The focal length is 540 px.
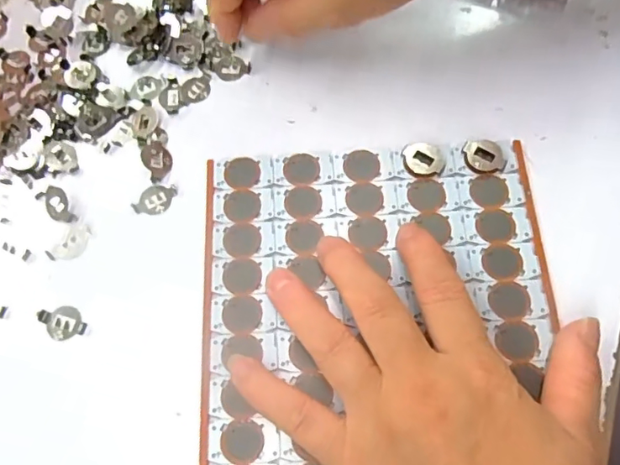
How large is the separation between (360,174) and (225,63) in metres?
0.103

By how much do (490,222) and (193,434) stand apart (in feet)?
0.549

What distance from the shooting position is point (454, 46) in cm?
30.7

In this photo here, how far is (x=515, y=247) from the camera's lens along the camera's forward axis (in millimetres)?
256

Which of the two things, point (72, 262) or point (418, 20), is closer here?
point (72, 262)

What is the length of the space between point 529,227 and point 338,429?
5.18 inches

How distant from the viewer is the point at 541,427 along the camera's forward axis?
19.1 cm

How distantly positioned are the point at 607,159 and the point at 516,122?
4.8cm

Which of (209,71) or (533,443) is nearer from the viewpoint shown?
(533,443)

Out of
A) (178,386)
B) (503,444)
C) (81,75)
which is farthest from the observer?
(81,75)

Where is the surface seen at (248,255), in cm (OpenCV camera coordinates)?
(-3.0, 1.1, 25.9)

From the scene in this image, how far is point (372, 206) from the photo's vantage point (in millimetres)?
266

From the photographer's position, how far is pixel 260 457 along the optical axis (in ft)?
0.740

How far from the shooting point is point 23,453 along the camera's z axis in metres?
0.234

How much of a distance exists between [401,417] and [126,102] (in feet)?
0.711

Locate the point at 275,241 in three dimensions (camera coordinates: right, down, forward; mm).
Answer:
(-17, 4, 262)

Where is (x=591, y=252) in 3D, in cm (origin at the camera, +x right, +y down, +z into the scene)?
(13.0, 0.9, 25.3)

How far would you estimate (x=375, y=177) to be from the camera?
0.894 ft

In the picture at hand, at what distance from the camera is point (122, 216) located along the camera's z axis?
0.272m

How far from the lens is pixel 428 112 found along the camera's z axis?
0.950ft

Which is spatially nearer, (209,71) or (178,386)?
(178,386)

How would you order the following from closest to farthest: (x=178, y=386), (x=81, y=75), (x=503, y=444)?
(x=503, y=444) < (x=178, y=386) < (x=81, y=75)

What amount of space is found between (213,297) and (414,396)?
10.3 centimetres
